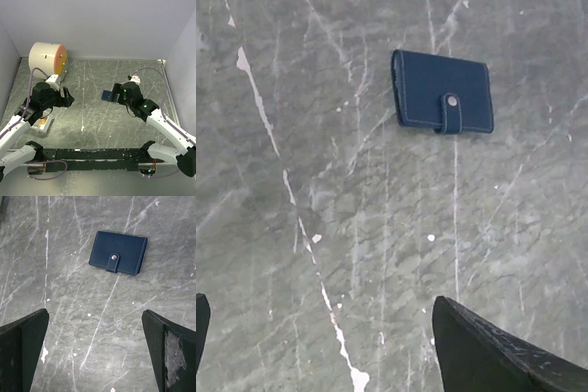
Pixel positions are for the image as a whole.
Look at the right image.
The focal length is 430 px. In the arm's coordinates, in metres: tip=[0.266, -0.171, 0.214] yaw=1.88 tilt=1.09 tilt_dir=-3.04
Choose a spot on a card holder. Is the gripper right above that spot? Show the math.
Card holder: pixel (442, 93)
Going straight down, the gripper lands at: (249, 322)
Offset right in the image: about 0.173 m
Offset up in the image: about 0.220 m
Image right, in the arm's axes = (cos(yaw), sin(yaw)) = (cos(1.88), sin(1.88)) = (-0.304, 0.953)
Image up, in the arm's axes = (-sin(yaw), cos(yaw)) = (-0.953, -0.304)
Move = offset right * image right + offset up * image up = 0.173 * (-0.304, 0.953) + 0.220 * (-0.953, -0.304) = (-0.262, 0.098) m
Goal = tip + move = (0.266, -0.171) + (-0.262, 0.098) = (0.004, -0.073) m
Distance to move = sqrt((-0.262)^2 + 0.098^2) = 0.280 m
Lined up (within 0.02 m)? 0.280 >= 0.02, so no
